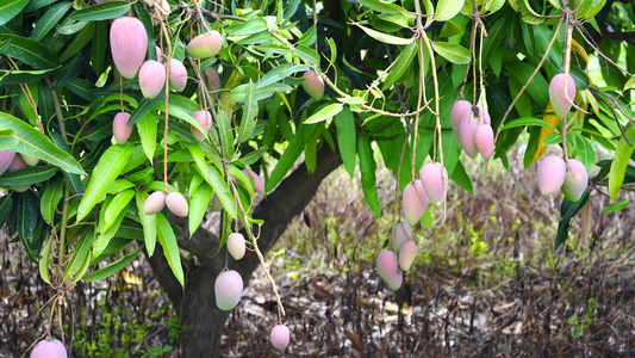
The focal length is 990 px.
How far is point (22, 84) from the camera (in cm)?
191.0
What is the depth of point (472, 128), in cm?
177.6
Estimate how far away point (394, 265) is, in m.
2.153
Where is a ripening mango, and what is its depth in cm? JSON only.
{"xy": [128, 45], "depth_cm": 170.7}
